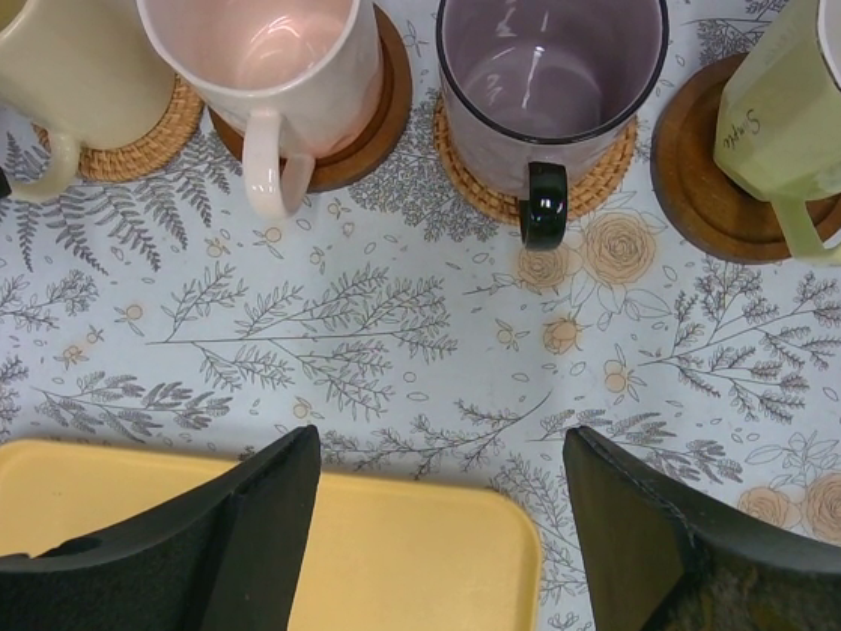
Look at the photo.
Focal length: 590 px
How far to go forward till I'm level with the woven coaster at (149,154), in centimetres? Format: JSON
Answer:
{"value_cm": 20.9}
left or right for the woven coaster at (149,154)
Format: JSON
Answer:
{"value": "left"}
